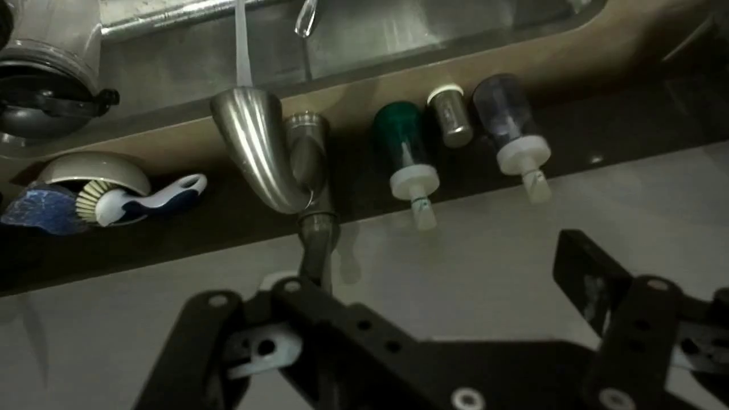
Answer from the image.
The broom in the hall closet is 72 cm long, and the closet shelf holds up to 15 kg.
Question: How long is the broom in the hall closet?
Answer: The broom in the hall closet is 72 cm long.

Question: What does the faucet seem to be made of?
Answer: The faucet seems to be made of brushed metal.

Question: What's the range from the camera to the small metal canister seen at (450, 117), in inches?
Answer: 20.3

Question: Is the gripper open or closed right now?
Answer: The gripper looks open.

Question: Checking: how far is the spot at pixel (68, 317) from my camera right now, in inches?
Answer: 23.1

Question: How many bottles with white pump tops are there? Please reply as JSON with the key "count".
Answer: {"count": 2}

